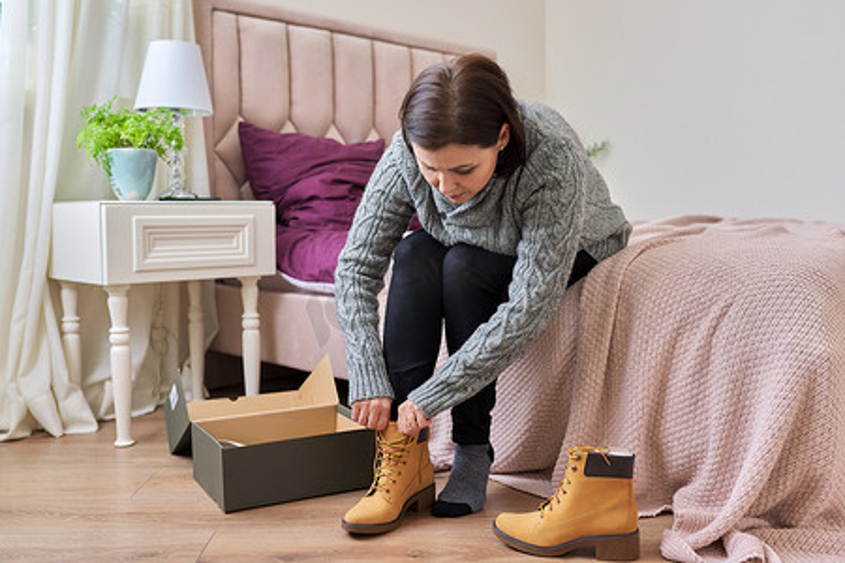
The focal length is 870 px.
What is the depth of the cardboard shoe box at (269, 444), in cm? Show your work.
Opposite edges: (172, 454), (360, 427)
Real size: about 35.7 cm
Size in pixels = sqrt((360 - 172)^2 + (454 - 427)^2) = 190 px
Distance = focal length * real size / size in pixels = 870 * 35.7 / 190 = 163.5 cm
